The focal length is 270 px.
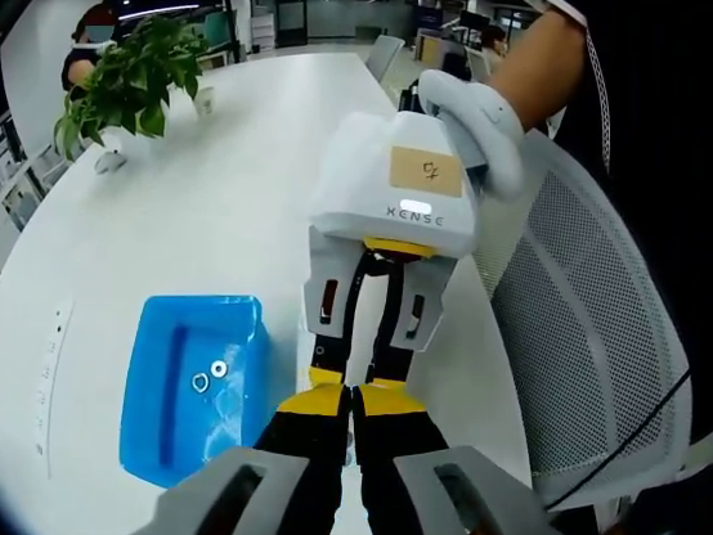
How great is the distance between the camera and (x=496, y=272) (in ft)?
1.129

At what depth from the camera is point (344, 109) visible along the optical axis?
583mm

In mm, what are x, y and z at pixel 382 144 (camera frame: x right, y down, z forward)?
(9, -42, 86)

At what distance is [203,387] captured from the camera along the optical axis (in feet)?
0.670

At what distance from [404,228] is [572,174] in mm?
277

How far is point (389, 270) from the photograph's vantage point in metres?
0.165

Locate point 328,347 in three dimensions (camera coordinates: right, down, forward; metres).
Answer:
(-0.016, 0.048, 0.157)

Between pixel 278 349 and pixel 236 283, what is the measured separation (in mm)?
93

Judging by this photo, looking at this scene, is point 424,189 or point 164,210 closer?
point 424,189

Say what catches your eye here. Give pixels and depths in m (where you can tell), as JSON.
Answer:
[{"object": "container", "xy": [152, 403], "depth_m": 0.171}, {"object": "mesh chair", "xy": [575, 340]}]

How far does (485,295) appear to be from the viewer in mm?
282

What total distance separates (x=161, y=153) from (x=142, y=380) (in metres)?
0.545

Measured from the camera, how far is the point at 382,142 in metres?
0.086

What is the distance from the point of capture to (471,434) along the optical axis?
193 millimetres

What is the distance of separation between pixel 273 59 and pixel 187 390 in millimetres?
1627

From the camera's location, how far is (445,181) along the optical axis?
3.32 inches

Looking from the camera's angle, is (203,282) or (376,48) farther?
(376,48)

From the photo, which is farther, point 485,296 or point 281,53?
point 281,53
